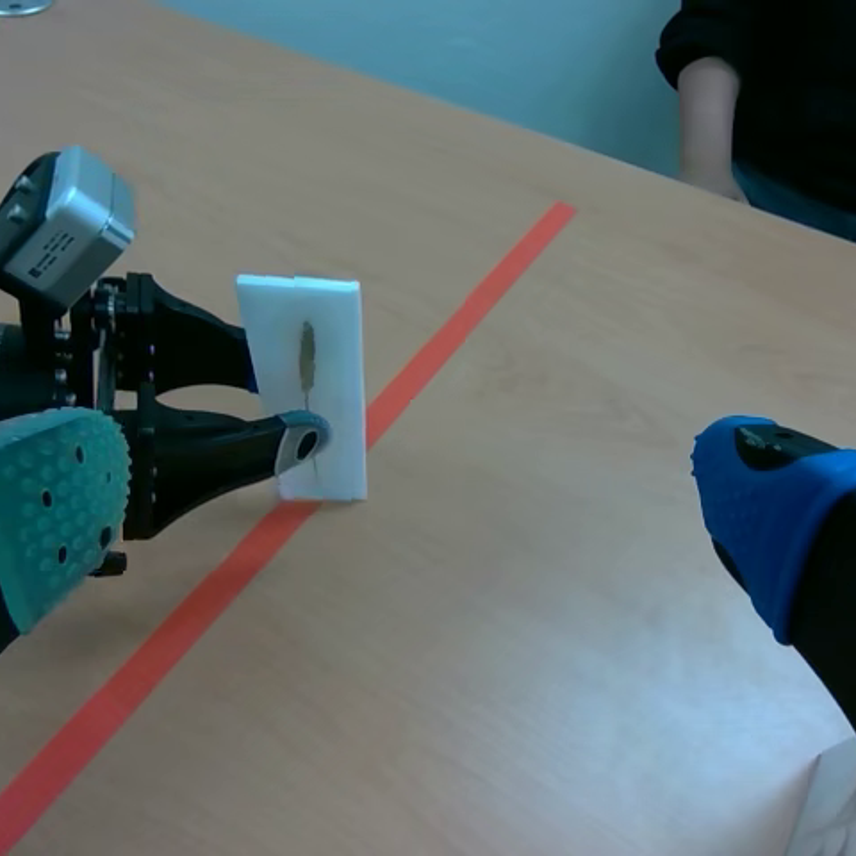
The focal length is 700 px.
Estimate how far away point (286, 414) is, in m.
0.300
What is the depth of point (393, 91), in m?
0.687
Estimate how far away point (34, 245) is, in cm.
22.2
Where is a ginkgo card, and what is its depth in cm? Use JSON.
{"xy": [300, 320], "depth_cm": 29.4}
